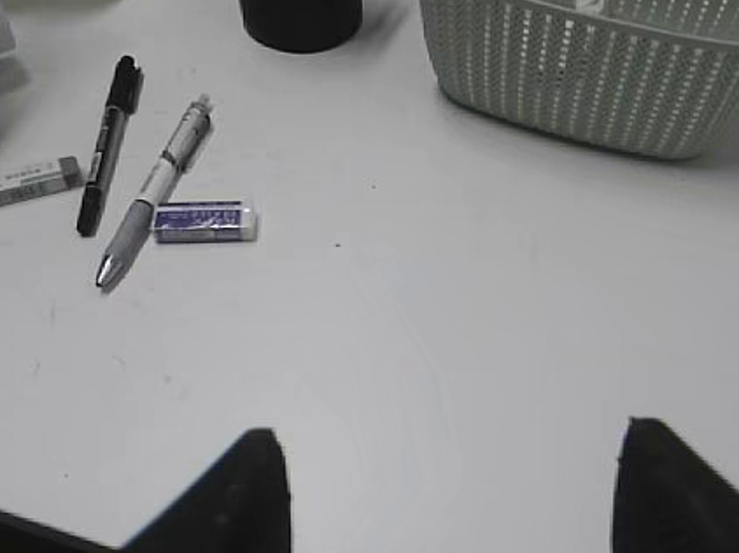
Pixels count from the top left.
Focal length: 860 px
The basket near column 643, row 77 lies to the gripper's right.
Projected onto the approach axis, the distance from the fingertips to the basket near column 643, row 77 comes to 35 cm.
